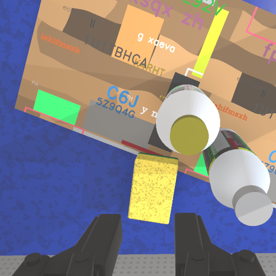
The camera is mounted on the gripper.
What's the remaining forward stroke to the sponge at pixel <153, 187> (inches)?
9.6 inches
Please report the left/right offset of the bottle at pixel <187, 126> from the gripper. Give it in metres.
right by 0.023 metres
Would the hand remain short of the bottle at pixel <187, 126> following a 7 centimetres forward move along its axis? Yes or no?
yes
